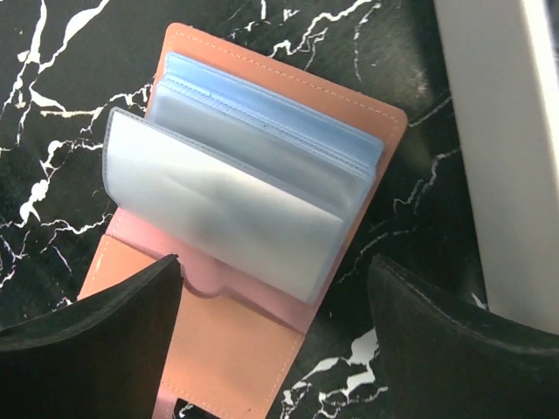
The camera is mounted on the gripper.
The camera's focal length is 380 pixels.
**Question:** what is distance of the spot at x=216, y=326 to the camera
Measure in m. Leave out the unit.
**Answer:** 0.171

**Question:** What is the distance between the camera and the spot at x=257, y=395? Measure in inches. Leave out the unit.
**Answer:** 6.7

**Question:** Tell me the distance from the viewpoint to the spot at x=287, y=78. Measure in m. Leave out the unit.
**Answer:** 0.148

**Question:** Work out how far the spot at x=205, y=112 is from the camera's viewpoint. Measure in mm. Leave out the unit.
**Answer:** 149

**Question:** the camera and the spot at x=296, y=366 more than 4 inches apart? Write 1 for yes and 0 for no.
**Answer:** 1

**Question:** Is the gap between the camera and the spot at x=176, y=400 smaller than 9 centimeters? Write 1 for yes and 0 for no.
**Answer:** 0

